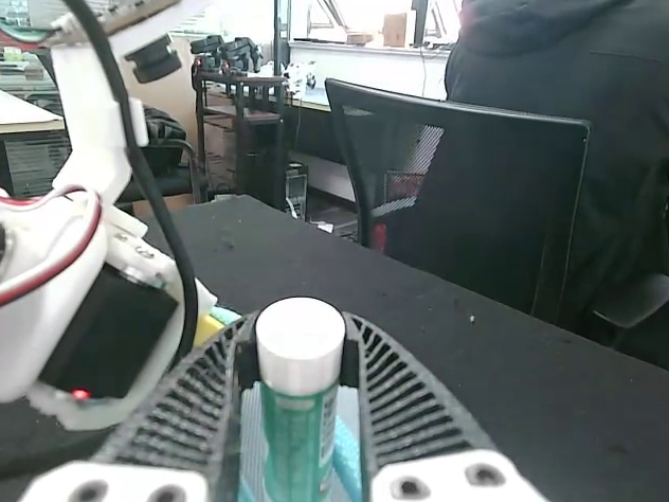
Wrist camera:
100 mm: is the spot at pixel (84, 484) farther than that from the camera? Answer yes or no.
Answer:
no
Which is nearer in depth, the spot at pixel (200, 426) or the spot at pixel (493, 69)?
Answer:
That's the spot at pixel (200, 426).
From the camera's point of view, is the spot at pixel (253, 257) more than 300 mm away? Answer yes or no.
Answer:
yes
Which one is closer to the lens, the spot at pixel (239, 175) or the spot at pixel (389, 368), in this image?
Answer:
Should be the spot at pixel (389, 368).
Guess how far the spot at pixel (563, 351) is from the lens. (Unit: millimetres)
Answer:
Around 419 mm.
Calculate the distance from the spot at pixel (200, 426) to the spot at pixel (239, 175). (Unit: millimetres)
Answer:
Straight line: 2173 mm.
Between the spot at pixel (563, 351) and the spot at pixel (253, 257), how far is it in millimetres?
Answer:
Roughly 328 mm.
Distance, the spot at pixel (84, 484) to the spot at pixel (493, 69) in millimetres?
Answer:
Best guess: 758 mm.
